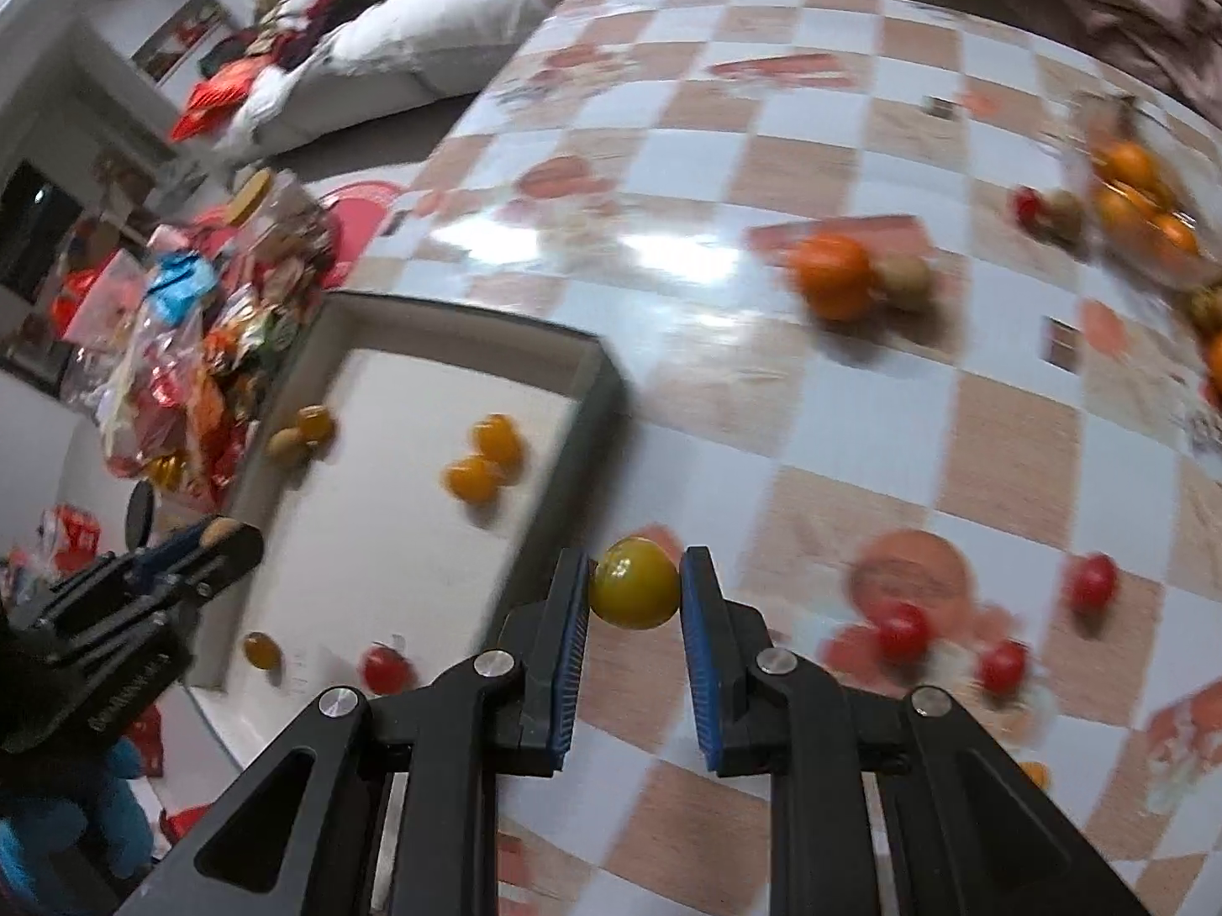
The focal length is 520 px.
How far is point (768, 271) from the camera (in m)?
0.232
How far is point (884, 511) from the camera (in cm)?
18.2
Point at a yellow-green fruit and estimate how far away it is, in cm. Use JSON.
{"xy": [636, 583], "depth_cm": 10.6}
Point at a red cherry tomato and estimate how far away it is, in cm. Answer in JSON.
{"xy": [1001, 675], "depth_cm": 13.4}
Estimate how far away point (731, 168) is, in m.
0.261
